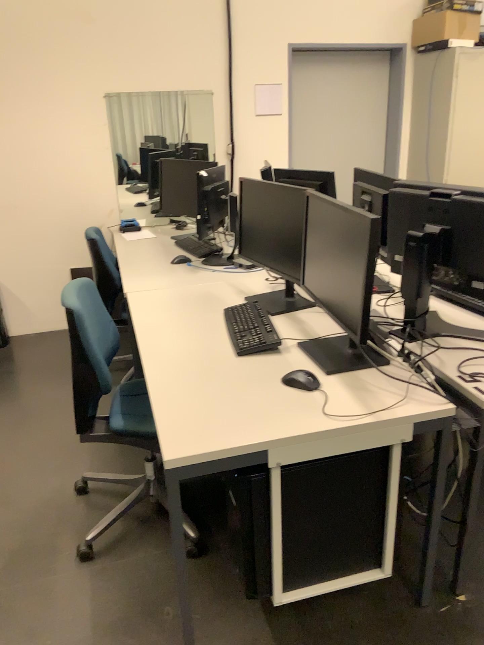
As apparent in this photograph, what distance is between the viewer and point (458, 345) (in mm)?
1837

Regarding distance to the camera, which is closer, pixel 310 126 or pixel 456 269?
pixel 456 269

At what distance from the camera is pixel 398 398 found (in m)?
1.51

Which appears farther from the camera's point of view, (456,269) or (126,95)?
(126,95)

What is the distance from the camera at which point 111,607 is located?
175 centimetres

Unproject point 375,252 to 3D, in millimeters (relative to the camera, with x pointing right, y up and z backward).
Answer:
(358, 169, -1427)

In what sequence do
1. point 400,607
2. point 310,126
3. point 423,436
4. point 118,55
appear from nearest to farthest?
point 423,436, point 400,607, point 118,55, point 310,126

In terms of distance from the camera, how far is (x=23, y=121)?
3.62 metres

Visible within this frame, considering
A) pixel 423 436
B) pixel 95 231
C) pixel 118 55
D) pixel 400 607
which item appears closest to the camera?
pixel 423 436

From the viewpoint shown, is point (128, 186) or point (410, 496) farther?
point (128, 186)

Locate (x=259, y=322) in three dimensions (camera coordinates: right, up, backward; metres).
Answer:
(0.07, -0.03, -2.03)

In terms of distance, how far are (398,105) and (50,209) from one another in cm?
284

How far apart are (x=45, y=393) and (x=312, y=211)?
2.11 metres

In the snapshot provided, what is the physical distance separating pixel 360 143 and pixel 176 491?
387cm

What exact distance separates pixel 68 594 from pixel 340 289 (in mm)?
1357

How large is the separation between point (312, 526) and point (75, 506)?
3.68 ft

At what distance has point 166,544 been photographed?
2.01 meters

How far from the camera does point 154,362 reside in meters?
1.82

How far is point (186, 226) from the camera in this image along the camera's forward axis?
3859 millimetres

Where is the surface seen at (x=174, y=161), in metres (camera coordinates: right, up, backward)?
(-0.45, 1.03, -3.60)

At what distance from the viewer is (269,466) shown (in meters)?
1.39

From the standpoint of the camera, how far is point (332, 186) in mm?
2682

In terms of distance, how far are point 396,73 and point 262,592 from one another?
159 inches
